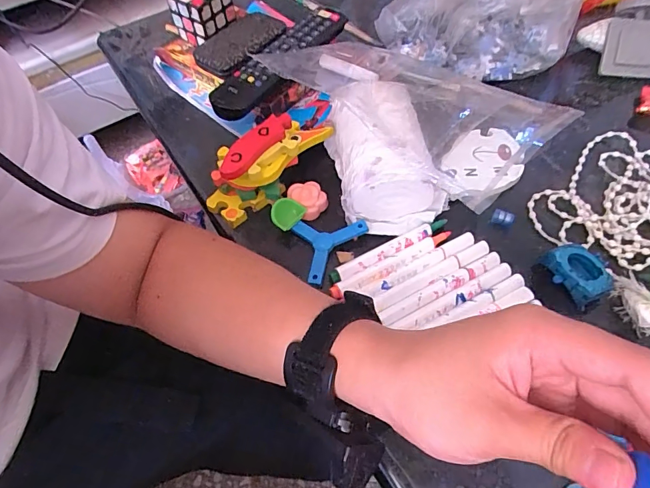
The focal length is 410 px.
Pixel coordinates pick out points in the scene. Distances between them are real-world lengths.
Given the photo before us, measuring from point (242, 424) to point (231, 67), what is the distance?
351mm

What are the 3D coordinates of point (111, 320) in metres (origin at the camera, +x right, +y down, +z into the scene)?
(-0.168, 0.060, 0.324)

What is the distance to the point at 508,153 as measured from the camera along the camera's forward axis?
0.391 m

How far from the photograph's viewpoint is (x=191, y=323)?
0.950 ft

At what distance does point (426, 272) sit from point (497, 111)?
0.192m

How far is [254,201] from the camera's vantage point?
377mm

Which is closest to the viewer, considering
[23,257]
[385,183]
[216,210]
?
[23,257]

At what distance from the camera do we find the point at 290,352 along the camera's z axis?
0.789 feet

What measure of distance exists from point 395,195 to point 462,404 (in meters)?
0.195

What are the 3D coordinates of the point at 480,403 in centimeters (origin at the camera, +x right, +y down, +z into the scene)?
(6.6, 6.8, 17.4)

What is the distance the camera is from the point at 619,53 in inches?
17.55

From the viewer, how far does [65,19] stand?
2.370 ft

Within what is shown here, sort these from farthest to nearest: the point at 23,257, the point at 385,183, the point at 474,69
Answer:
the point at 474,69
the point at 385,183
the point at 23,257

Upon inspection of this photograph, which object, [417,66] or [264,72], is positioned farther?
[417,66]

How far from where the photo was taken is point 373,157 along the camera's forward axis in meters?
0.331

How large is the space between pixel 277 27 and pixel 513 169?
11.52 inches

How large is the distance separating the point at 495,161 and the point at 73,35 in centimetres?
77.0

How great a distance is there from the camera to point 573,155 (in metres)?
0.391

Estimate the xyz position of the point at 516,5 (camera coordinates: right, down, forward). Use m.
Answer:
(0.204, -0.254, 0.439)

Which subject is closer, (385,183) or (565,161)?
(385,183)

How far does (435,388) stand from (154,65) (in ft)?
1.599

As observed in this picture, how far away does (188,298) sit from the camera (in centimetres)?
28.8

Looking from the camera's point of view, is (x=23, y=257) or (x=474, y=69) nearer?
(x=23, y=257)
